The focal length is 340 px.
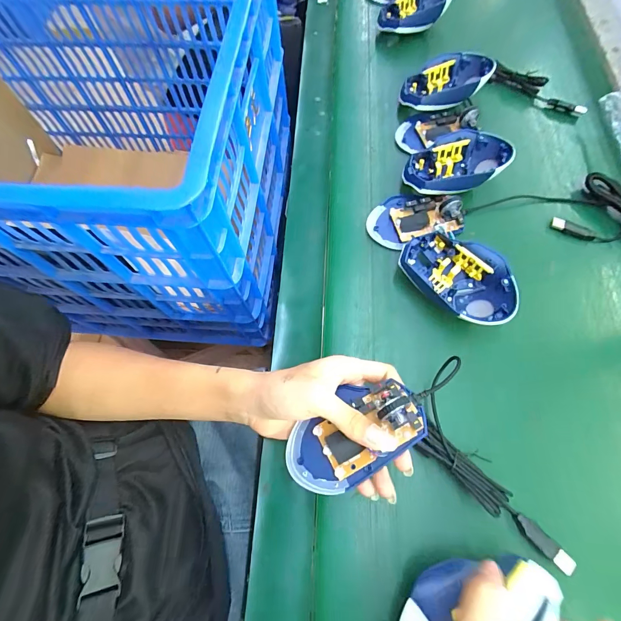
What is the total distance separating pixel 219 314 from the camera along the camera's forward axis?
51.1cm

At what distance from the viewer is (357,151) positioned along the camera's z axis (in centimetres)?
45.0

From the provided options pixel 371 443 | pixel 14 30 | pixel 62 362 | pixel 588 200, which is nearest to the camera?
pixel 371 443

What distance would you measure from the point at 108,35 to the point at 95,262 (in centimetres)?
45.1

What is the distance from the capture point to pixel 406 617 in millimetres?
245

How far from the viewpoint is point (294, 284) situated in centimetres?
37.9

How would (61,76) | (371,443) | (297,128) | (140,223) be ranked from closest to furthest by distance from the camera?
(371,443)
(140,223)
(297,128)
(61,76)

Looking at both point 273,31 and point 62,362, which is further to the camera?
point 273,31

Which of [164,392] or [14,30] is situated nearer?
[164,392]

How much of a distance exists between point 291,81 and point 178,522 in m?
0.705

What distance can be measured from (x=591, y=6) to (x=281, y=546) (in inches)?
34.30

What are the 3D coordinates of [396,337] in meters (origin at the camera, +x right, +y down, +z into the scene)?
(0.091, 0.028, 0.355)

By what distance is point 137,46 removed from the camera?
574mm

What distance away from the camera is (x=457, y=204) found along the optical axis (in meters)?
0.375

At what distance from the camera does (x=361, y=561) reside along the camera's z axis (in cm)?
32.1

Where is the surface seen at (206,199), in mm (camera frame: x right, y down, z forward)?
(-89, -96, 288)

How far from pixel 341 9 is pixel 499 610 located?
79.5cm

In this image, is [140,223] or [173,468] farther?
[173,468]

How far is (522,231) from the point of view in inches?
16.04

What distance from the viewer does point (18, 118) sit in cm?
68.7

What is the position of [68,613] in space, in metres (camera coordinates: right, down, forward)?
(-0.179, 0.224, 0.248)

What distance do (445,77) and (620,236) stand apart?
29.7 centimetres

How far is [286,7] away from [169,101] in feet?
1.132
